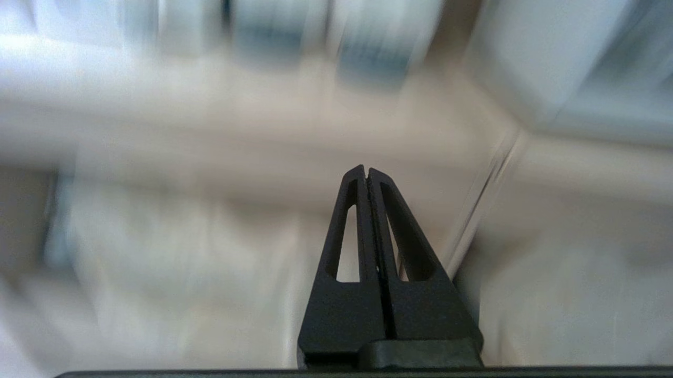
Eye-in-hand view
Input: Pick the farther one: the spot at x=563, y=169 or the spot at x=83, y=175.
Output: The spot at x=83, y=175
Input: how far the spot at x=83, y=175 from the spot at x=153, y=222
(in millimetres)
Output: Around 174 millimetres
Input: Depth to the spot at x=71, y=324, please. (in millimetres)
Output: Around 826 millimetres
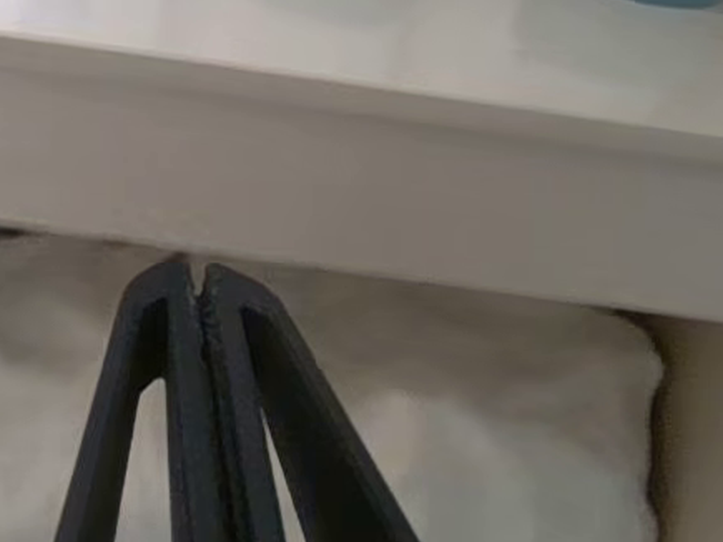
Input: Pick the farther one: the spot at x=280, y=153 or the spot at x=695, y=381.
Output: The spot at x=695, y=381
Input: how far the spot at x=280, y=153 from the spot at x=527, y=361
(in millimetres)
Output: Around 388 millimetres
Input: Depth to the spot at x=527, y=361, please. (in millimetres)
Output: Around 864 millimetres
